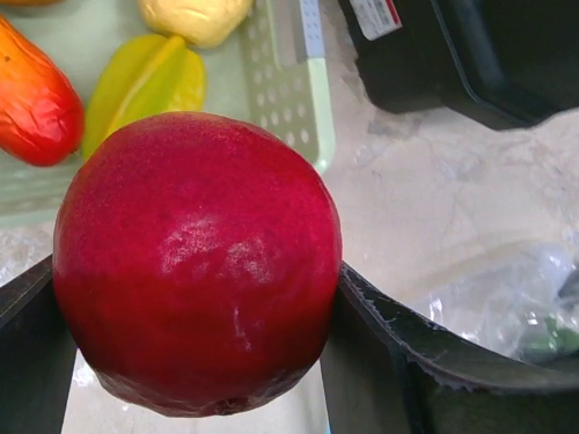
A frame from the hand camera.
The smooth red round fruit at pixel [197, 241] measures 2.5 inches across.
